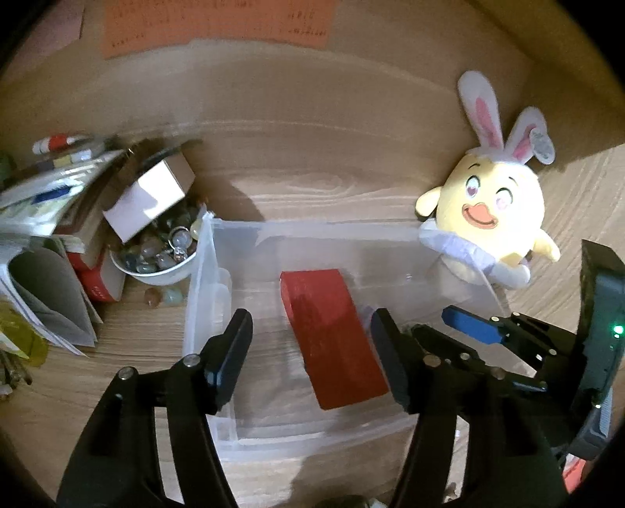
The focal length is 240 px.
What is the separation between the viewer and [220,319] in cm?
18.2

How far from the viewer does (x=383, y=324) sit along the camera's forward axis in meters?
0.102

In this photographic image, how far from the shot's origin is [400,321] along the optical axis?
232 millimetres

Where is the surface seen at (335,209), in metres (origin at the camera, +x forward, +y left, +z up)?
(0.308, -0.030, 0.056)

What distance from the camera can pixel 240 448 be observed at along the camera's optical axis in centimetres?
12.8

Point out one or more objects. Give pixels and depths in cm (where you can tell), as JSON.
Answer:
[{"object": "red pouch", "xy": [332, 335], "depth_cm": 17.4}, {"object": "wooden desk", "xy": [332, 187], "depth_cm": 28.2}, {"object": "yellow plush", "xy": [492, 218], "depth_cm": 21.5}, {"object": "clear bin", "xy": [203, 296]}]

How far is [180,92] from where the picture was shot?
15.3 cm

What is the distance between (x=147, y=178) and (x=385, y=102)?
0.237 m

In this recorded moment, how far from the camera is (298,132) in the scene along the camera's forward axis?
220 millimetres

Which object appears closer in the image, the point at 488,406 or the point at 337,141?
the point at 488,406

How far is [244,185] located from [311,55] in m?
0.153

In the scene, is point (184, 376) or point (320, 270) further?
point (320, 270)

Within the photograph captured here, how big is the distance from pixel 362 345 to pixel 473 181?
0.230 meters

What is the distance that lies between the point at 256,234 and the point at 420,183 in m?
0.250

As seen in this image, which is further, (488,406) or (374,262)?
(374,262)

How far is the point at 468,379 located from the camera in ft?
0.214

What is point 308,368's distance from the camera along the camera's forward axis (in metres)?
0.151

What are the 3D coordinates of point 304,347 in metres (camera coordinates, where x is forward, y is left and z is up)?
(0.163, 0.005, -0.068)
